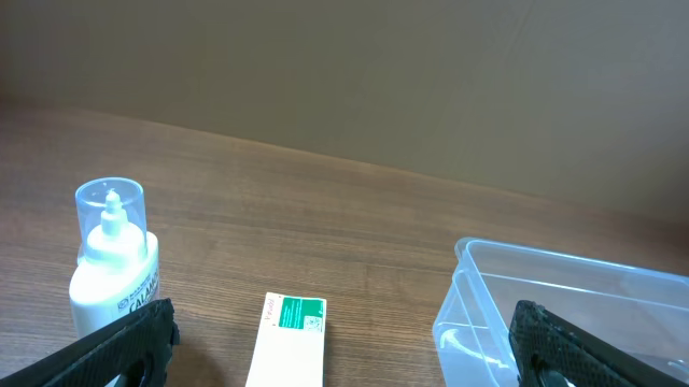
For a person standing where the camera is and facing the same way, which hand, left or right, is farther from the container near (622, 301)?
Left
Gripper's trailing side when heading for the bottle near (113, 285), camera view: right or left?
Right
If the camera pans right, does the container near (622, 301) leave the frame later or earlier than whatever is at the centre right now?
Later
